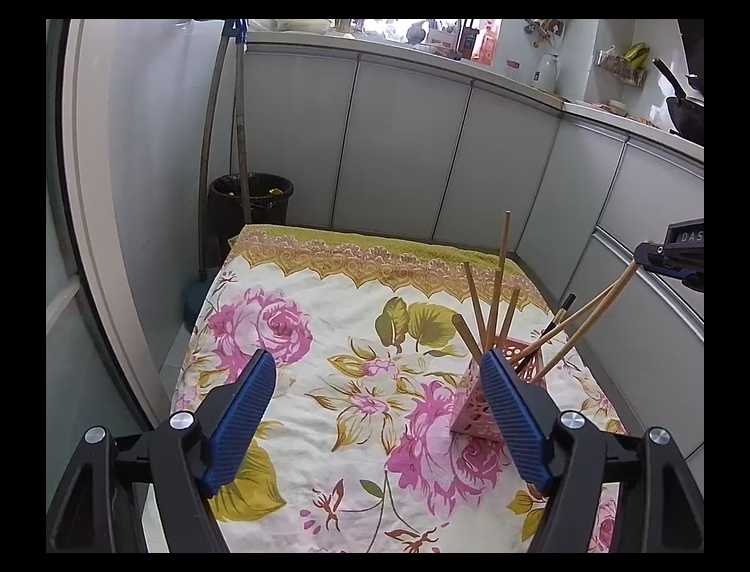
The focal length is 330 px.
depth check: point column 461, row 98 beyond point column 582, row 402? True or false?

True.

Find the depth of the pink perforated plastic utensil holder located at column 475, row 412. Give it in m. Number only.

0.320

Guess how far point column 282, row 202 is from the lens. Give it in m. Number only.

0.898

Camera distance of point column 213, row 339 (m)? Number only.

0.381

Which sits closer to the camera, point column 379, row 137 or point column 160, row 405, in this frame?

point column 160, row 405

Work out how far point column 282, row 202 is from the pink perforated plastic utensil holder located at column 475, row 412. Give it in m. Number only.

0.779

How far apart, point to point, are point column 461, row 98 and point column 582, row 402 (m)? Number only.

1.005

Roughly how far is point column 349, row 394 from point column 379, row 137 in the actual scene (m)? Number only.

0.922

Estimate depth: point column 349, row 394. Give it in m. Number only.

0.368

